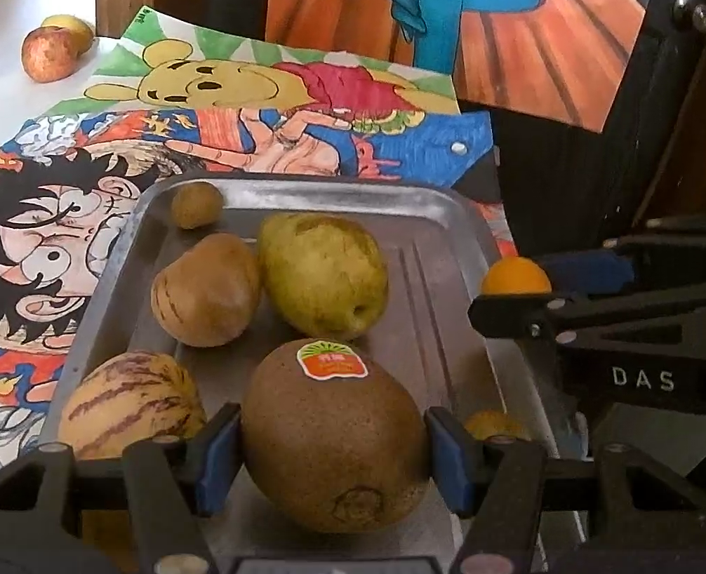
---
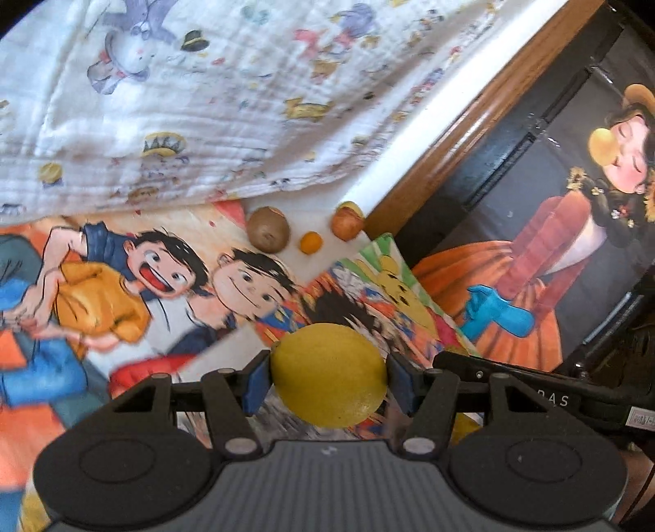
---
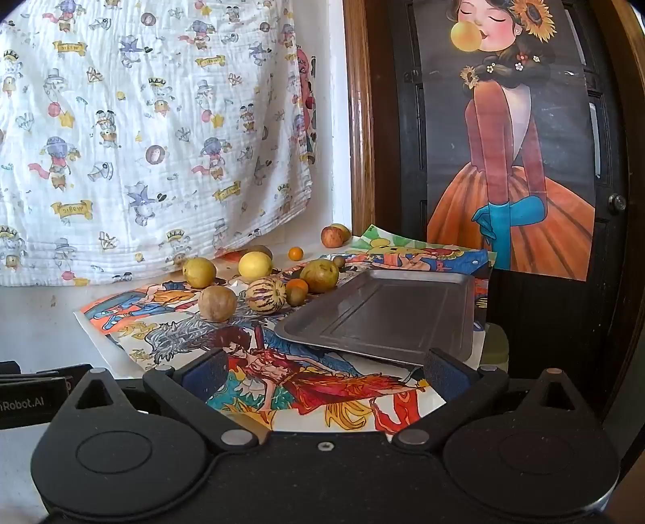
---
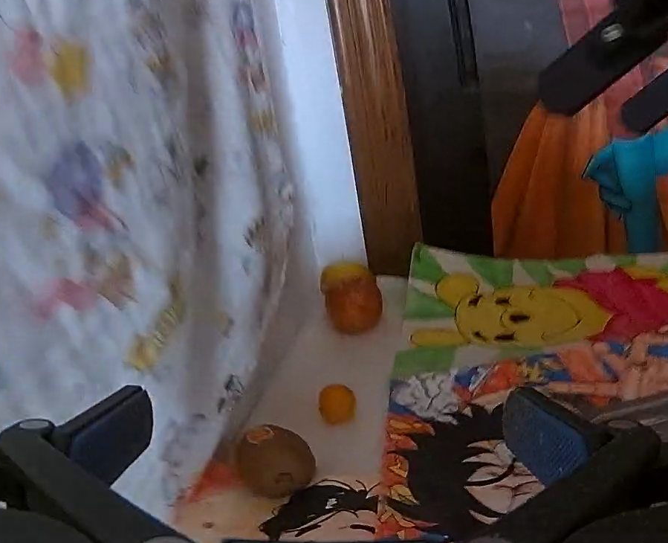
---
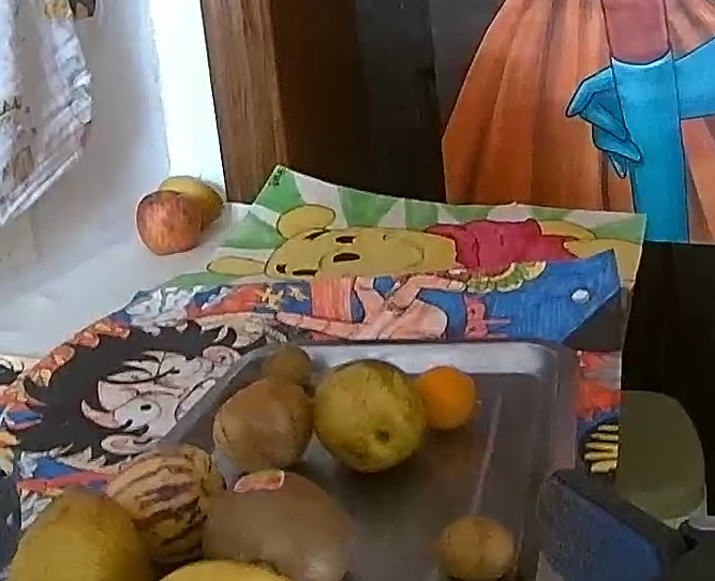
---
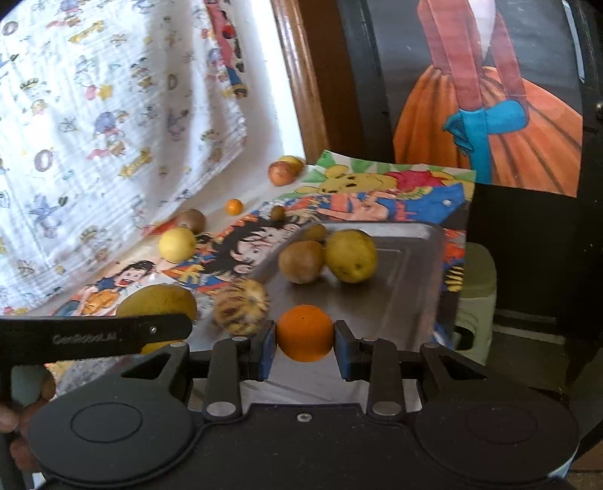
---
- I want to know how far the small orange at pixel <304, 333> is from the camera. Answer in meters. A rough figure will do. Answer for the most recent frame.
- 0.13 m
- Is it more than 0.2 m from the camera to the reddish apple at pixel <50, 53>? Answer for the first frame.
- Yes
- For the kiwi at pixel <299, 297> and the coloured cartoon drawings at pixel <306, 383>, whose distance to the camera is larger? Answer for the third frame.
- The kiwi
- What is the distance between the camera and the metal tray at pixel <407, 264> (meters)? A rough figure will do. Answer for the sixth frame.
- 0.29 m
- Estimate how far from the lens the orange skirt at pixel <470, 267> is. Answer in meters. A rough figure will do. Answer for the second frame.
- 0.82 m
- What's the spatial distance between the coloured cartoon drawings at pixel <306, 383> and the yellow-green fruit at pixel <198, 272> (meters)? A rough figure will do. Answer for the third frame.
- 0.32 m
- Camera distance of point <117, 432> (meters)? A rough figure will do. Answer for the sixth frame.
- 0.04 m
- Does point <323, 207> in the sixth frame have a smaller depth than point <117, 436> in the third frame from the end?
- No
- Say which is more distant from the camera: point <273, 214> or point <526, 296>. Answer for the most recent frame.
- Point <526, 296>
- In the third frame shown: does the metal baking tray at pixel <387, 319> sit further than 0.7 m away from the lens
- No
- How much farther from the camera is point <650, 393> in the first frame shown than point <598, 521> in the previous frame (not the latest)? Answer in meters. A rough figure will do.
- 0.02 m
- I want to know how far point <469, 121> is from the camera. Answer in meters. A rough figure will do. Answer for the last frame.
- 0.60 m
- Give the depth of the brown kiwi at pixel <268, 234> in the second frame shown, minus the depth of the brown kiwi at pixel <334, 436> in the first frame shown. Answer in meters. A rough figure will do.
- 0.20 m
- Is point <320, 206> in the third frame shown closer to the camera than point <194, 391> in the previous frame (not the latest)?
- No
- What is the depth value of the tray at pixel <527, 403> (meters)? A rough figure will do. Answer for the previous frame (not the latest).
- 0.41 m
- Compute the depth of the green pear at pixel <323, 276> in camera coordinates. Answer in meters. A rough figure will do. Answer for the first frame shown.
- 0.20 m
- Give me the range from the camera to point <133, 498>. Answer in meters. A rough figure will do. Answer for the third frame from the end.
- 0.26 m
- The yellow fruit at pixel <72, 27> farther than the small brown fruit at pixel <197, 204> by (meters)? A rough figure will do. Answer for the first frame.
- 0.18 m
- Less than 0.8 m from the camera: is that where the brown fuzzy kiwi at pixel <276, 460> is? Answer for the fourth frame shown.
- Yes
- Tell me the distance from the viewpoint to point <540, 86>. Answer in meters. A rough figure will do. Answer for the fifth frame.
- 0.90 m
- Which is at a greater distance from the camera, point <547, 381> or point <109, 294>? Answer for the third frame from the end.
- Point <547, 381>
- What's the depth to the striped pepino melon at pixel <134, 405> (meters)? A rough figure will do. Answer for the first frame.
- 0.14 m
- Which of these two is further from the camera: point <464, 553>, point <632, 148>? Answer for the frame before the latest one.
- Point <632, 148>
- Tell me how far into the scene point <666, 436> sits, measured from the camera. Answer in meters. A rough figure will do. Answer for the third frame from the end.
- 0.35 m
